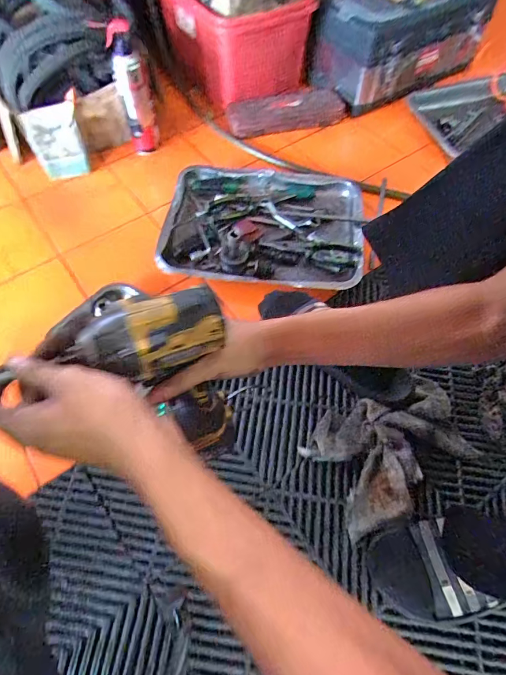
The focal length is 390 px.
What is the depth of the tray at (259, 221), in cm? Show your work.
Edges: (165, 217), (363, 236)
Actual size ~ 40.4 cm
Size in pixels = sqrt((363 - 165)**2 + (236 - 217)**2) = 199 px
Distance = focal length * actual size / size in pixels = 390 * 40.4 / 199 = 79.2 cm
